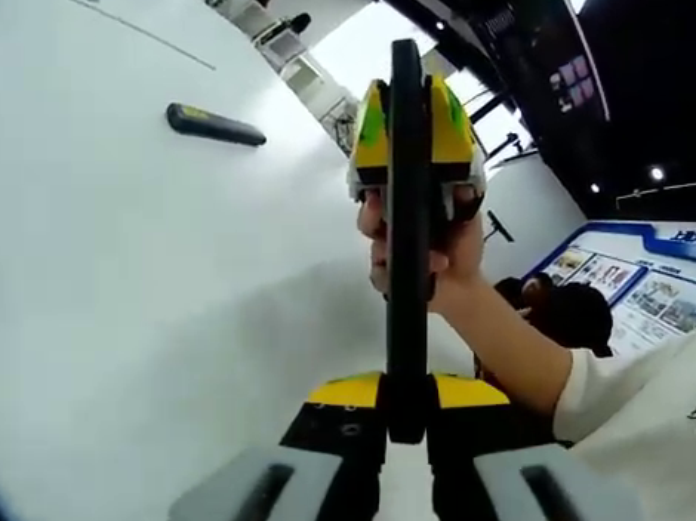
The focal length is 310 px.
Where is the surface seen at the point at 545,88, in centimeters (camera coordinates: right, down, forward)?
(60.3, -54.3, 72.1)

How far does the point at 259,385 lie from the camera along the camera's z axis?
13.6 centimetres

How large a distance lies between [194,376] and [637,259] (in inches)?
117.93

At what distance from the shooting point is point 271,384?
0.143 metres

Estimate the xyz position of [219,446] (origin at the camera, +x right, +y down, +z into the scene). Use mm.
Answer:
(-52, 71, 98)

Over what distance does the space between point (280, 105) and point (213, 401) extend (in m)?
0.592

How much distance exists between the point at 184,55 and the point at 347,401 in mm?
436

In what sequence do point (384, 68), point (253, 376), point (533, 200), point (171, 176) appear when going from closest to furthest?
1. point (253, 376)
2. point (171, 176)
3. point (533, 200)
4. point (384, 68)

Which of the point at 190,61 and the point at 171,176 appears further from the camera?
the point at 190,61

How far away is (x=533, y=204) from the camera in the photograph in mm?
3763

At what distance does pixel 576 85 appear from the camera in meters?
0.695

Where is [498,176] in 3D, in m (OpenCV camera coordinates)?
(2.088, -1.170, 3.894)

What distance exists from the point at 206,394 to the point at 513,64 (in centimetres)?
99.3

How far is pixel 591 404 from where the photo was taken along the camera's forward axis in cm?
25.1

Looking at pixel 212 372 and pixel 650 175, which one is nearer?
pixel 212 372

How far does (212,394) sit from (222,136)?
230mm

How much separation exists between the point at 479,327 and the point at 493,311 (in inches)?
0.85

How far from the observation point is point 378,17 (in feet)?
13.097

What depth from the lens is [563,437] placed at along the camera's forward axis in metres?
0.269

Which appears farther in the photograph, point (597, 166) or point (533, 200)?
point (533, 200)

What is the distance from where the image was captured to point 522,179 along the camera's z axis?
379.1cm

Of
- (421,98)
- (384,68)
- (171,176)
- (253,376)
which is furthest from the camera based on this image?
(384,68)

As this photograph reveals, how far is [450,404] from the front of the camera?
85mm
